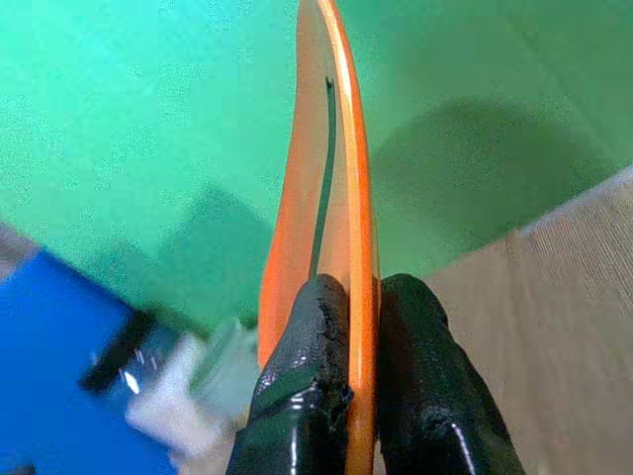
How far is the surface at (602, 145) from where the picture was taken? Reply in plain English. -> It's 243 millimetres away.
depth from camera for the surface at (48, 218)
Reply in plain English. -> Approximately 438 millimetres.
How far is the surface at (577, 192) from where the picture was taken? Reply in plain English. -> That's 265 millimetres.
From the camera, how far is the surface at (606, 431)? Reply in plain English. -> 167 millimetres or so.
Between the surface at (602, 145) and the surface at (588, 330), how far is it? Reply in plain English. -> 117 millimetres
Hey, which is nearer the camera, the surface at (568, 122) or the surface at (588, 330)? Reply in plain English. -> The surface at (588, 330) sits closer.
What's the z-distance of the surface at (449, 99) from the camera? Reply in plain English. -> About 246 millimetres.
